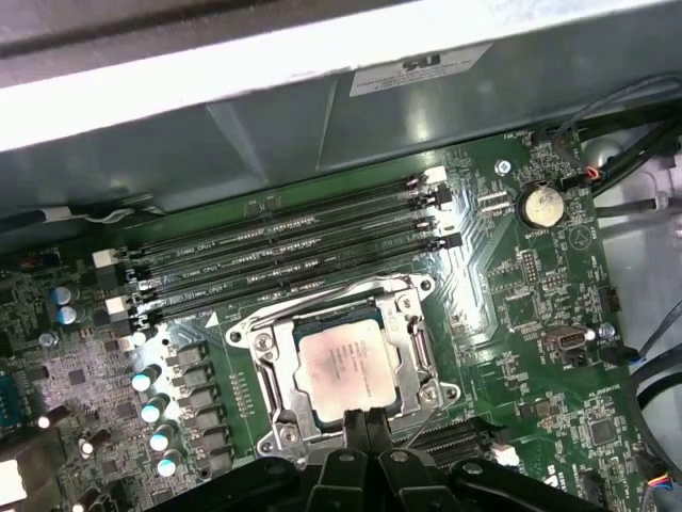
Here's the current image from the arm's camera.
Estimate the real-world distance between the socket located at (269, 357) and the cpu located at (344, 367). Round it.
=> 4 cm
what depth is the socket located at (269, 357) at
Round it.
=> 20 cm
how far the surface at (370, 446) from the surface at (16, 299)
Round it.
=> 18 cm
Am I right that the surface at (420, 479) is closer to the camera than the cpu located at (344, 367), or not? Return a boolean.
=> true
